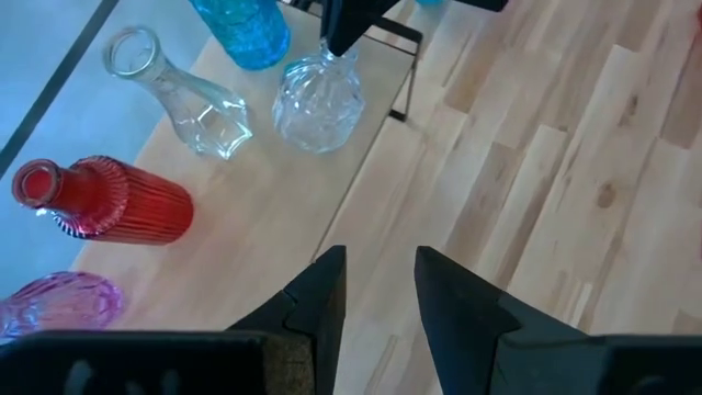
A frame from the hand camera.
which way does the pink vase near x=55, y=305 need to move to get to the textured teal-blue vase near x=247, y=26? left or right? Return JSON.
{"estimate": "right"}
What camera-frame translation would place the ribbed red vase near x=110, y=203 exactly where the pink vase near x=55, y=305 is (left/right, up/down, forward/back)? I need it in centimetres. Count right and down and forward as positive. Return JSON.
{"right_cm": -5.2, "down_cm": 7.3, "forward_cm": 1.8}
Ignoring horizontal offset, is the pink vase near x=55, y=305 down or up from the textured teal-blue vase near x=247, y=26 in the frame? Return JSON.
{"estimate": "down"}
